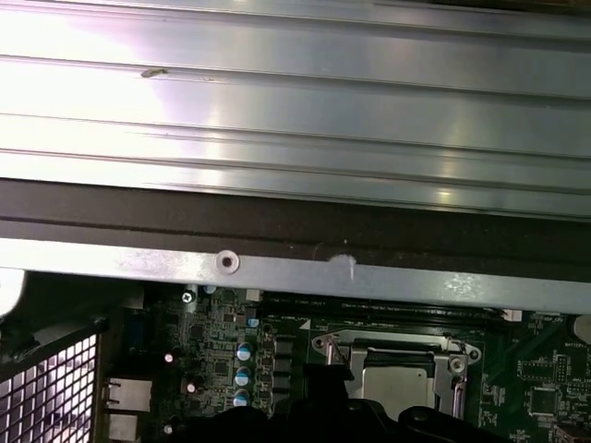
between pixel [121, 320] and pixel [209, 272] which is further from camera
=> Pixel [121, 320].
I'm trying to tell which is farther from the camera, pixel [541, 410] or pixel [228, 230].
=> Pixel [541, 410].
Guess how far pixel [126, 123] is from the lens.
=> Roughly 0.253 metres.
